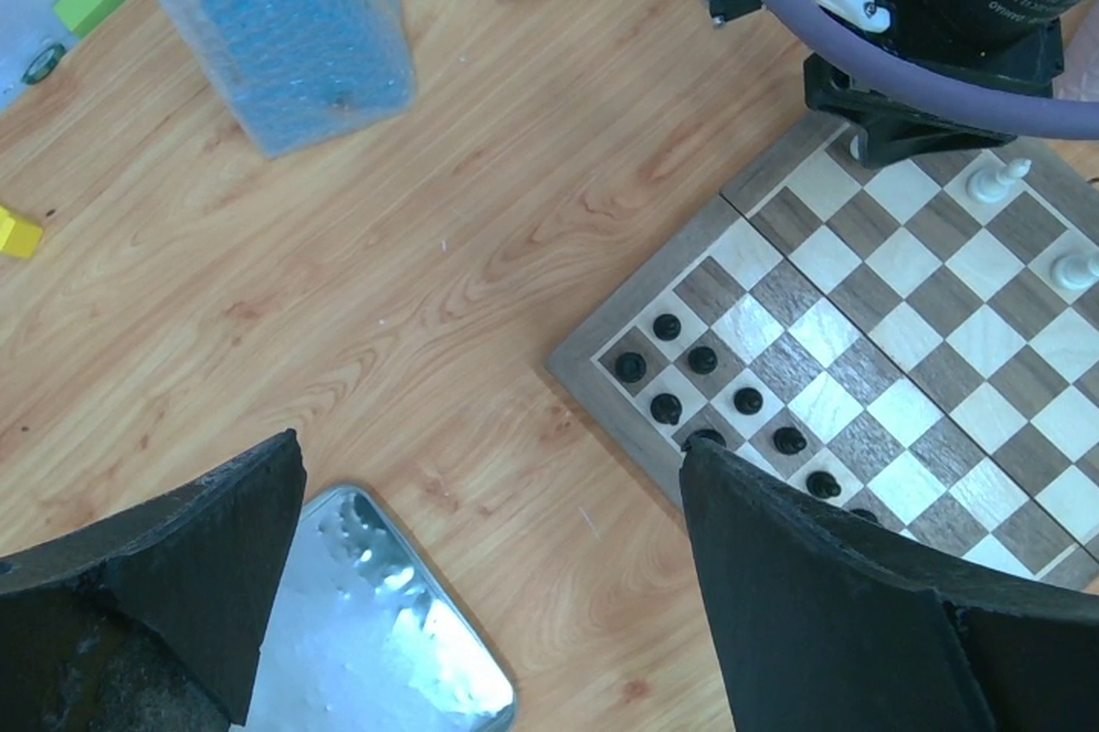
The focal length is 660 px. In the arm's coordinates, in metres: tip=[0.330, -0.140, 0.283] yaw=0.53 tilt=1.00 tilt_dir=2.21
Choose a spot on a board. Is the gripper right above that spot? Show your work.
Board: pixel (869, 301)
Spot straight below the gripper: (563, 441)
Offset right in the picture ≈ 0.174 m
Offset up in the picture ≈ 0.081 m
Picture right, in the arm's axes = (cos(yaw), sin(yaw)) = (cos(0.53), sin(0.53)) = (0.863, 0.506)
Picture up, in the arm's axes = (-sin(yaw), cos(yaw)) = (-0.506, 0.863)
Move = offset right × picture right + offset up × picture up = 0.174 × (0.863, 0.506) + 0.081 × (-0.506, 0.863) = (0.109, 0.158) m
Target = tip + move = (0.330, -0.140) + (0.109, 0.158) = (0.439, 0.018) m
Length of the move = √(0.109² + 0.158²) = 0.192 m
Lined up (within 0.02 m)? 0.192 ≥ 0.02, so no
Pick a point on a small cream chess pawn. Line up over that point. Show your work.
Small cream chess pawn: pixel (995, 179)
Spot straight below the gripper: (563, 441)
Offset right in the picture ≈ 0.234 m
Offset up in the picture ≈ 0.142 m
Picture right, in the arm's axes = (cos(yaw), sin(yaw)) = (cos(0.53), sin(0.53)) = (0.863, 0.506)
Picture up, in the arm's axes = (-sin(yaw), cos(yaw)) = (-0.506, 0.863)
Move = offset right × picture right + offset up × picture up = 0.234 × (0.863, 0.506) + 0.142 × (-0.506, 0.863) = (0.130, 0.241) m
Target = tip + move = (0.330, -0.140) + (0.130, 0.241) = (0.460, 0.101) m
Length of the move = √(0.130² + 0.241²) = 0.274 m
Lined up already (within 0.02 m)? 0.274 ≥ 0.02, so no
